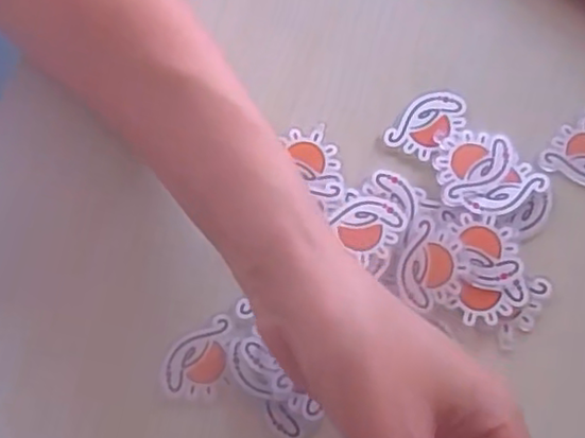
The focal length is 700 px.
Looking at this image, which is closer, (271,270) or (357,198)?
(271,270)

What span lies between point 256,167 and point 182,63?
0.05 m

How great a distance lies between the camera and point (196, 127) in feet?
0.81

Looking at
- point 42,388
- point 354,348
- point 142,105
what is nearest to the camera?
point 354,348

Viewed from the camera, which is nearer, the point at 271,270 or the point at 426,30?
the point at 271,270

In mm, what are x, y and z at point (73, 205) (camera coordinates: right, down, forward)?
(-100, -6, 316)

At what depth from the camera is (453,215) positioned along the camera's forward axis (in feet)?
1.01

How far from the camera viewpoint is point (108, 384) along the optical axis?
0.997ft

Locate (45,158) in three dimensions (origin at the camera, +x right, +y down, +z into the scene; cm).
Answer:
(-11.2, -2.7, 31.3)

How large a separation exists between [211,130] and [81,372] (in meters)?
0.13

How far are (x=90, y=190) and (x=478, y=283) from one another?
17.6cm

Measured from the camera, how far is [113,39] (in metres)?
0.26

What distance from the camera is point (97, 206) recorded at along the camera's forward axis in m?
0.32

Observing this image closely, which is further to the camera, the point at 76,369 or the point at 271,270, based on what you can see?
the point at 76,369

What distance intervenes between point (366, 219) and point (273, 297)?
77mm

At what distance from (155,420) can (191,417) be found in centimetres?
1.6

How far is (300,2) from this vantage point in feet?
1.11

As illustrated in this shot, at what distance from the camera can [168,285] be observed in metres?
0.32

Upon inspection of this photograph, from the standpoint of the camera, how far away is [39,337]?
12.00 inches

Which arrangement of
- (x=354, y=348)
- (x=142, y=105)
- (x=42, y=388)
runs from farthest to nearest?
(x=42, y=388) → (x=142, y=105) → (x=354, y=348)

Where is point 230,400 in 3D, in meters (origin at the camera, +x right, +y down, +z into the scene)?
(-0.026, 0.076, 0.297)

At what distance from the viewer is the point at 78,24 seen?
0.857ft

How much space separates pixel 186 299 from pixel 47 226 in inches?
2.81
